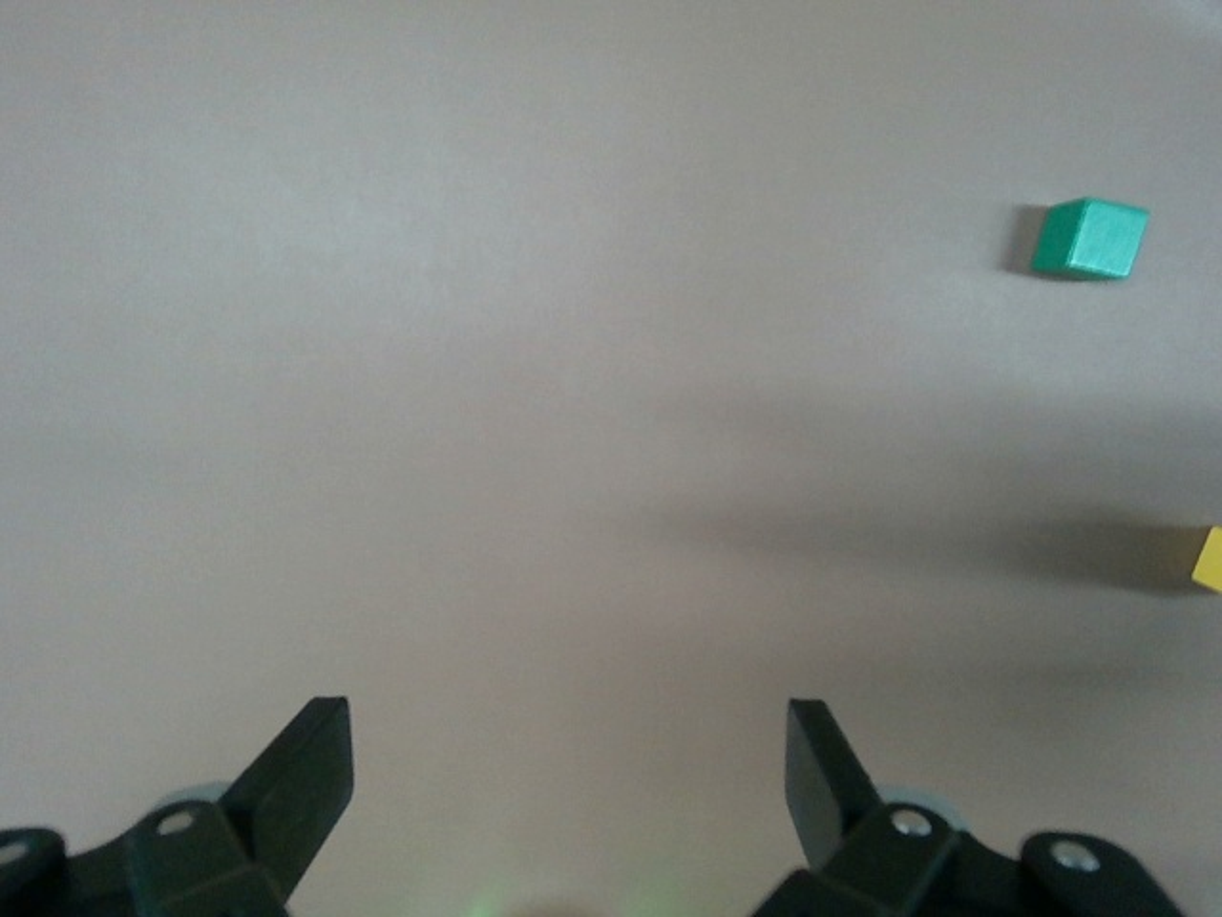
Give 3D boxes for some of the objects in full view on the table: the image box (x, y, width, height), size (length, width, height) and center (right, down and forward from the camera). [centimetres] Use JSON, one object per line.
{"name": "teal cube", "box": [1031, 199, 118, 80], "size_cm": [5.9, 5.1, 5.0], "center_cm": [35.5, -16.4, 55.5]}

